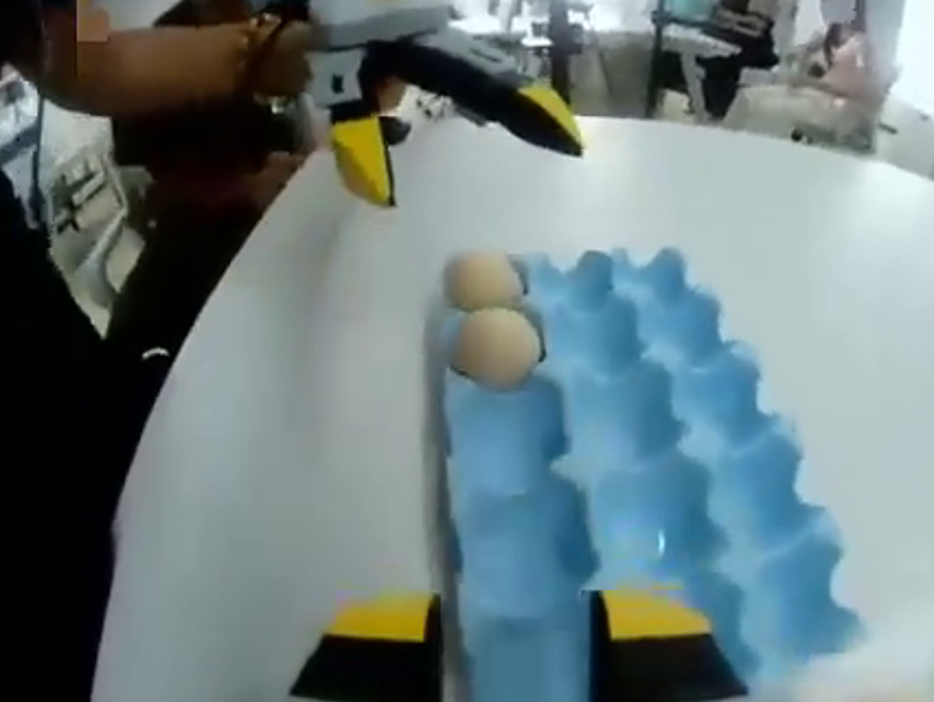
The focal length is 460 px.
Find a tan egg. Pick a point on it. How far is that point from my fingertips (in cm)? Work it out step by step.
Where the fingertips would meet: pixel (555, 563), depth: about 12.8 cm
Tan egg: pixel (498, 341), depth: about 18.8 cm
Ahead = object depth - fingertip depth = 18.8 - 12.8 = 6.0 cm
Right of the fingertips: about -1.9 cm
Down from the fingertips: about -7.0 cm
Total distance = sqrt(ahead^2 + right^2 + down^2) = sqrt(6.0^2 + (-1.9)^2 + (-7.0)^2) = 9.4 cm
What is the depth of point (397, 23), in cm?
18.9
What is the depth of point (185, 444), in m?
0.210
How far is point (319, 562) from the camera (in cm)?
17.2
